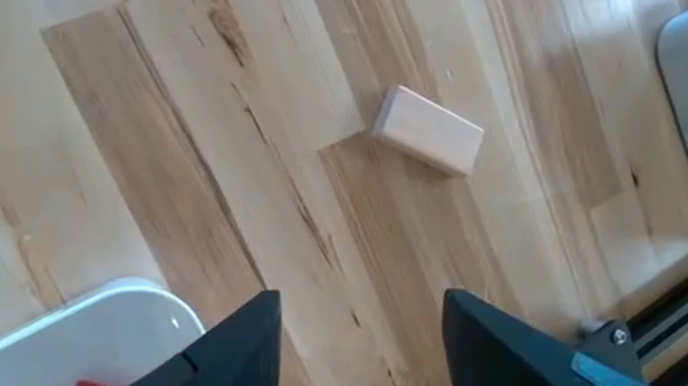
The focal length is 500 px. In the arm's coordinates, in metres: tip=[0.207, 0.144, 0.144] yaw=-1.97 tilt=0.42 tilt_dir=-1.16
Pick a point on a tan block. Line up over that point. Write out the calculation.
Tan block: pixel (429, 130)
Spot straight below the gripper: (250, 243)
Gap right in the image ~ 0.101 m
Gap up in the image ~ 0.061 m
Image right, in the arm's axes = (cos(yaw), sin(yaw)) = (cos(-1.97), sin(-1.97)) = (-0.389, -0.921)
Image up, in the arm's axes = (-sin(yaw), cos(yaw)) = (0.921, -0.389)
Move = gap right * image right + gap up * image up = 0.101 * (-0.389, -0.921) + 0.061 * (0.921, -0.389) = (0.017, -0.117) m
New position = tip + move = (0.207, 0.144) + (0.017, -0.117) = (0.224, 0.027) m
Length of the move = sqrt(0.017**2 + (-0.117)**2) = 0.118 m
Already lined up (within 0.02 m)? 0.118 >= 0.02, so no
